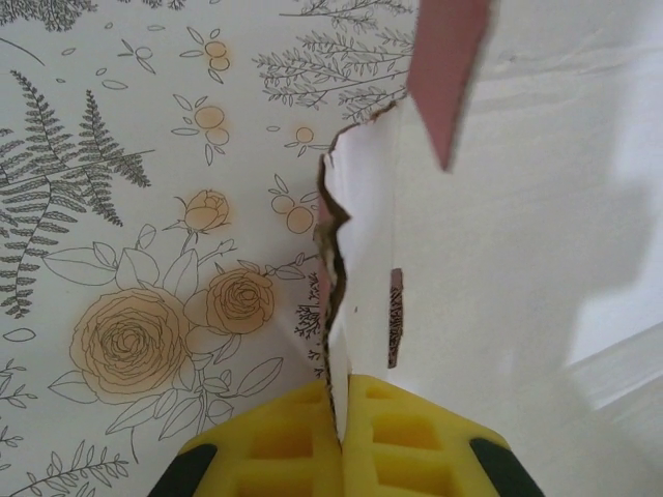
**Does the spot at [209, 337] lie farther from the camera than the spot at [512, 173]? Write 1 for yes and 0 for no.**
0

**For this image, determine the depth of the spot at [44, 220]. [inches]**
about 5.9 inches

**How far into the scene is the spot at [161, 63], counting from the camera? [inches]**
about 7.1 inches

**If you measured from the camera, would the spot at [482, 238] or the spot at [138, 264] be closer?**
the spot at [138, 264]

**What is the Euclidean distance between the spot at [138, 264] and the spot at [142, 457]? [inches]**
about 2.7 inches

